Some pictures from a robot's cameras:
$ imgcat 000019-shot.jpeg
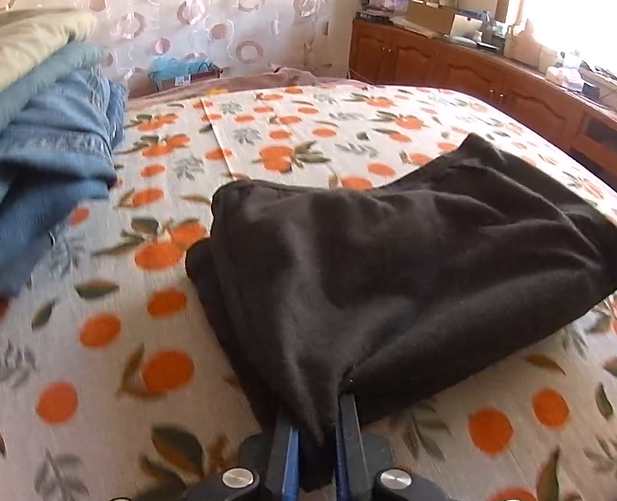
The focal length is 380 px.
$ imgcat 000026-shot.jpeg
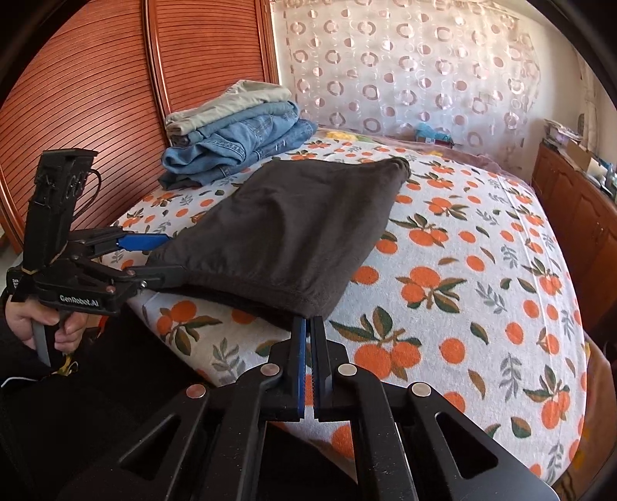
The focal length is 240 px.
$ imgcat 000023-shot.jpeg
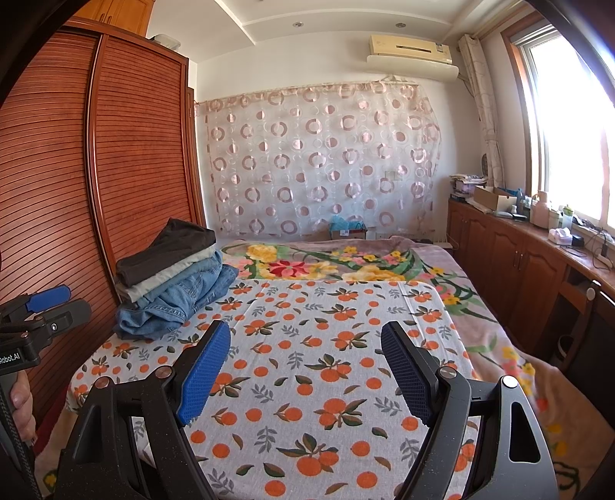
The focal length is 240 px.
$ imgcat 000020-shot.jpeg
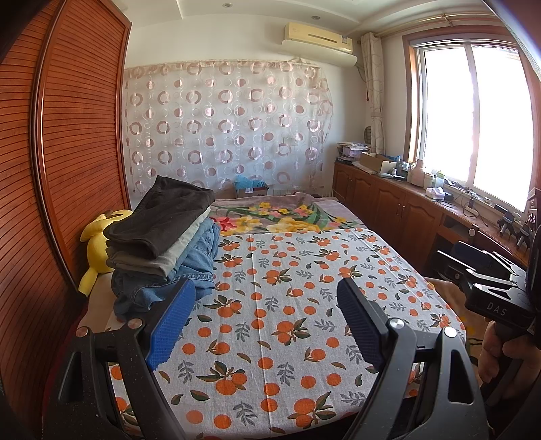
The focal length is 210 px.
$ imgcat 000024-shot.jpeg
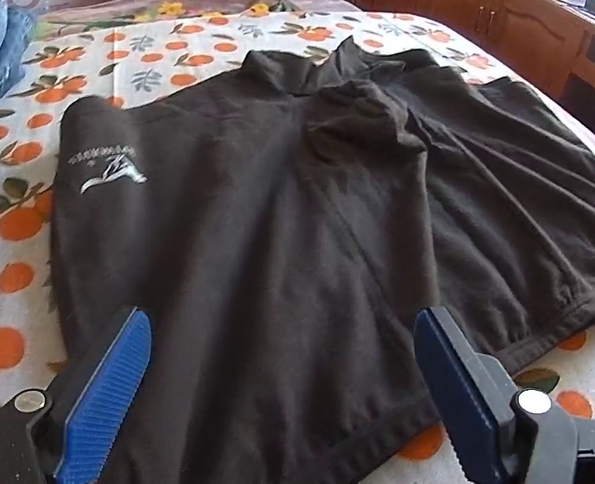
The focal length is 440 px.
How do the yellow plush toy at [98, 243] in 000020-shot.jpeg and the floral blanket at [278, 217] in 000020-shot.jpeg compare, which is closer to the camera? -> yellow plush toy
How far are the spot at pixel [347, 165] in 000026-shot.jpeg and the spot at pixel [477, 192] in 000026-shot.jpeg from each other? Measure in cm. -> 20.7
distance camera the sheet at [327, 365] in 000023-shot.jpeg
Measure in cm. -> 32.4
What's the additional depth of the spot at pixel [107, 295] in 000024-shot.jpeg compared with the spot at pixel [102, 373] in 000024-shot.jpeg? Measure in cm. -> 7.7
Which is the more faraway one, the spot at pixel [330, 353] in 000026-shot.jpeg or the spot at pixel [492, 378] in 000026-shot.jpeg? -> spot at pixel [492, 378] in 000026-shot.jpeg
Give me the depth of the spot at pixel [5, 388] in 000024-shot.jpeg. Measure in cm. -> 13.6
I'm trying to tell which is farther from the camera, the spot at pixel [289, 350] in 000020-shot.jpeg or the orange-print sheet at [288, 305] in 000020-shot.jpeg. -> orange-print sheet at [288, 305] in 000020-shot.jpeg
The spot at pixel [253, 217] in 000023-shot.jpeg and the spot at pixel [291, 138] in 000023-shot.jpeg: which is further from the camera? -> spot at pixel [253, 217] in 000023-shot.jpeg
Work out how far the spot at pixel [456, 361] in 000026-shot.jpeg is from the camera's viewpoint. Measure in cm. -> 12.9
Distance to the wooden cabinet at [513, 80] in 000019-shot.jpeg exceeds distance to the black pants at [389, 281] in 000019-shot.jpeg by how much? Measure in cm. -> 116.1
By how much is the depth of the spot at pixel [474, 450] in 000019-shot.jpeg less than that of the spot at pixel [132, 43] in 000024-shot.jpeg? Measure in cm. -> 22.6
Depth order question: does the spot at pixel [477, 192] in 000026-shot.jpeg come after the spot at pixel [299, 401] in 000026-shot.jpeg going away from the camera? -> Yes.
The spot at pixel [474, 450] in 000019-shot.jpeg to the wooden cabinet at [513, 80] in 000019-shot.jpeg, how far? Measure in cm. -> 161.7
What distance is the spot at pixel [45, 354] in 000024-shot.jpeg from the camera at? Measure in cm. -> 15.0
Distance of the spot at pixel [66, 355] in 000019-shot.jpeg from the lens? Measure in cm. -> 14.2
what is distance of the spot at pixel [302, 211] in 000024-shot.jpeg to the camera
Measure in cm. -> 20.4
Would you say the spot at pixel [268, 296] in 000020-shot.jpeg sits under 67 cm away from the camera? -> Yes.
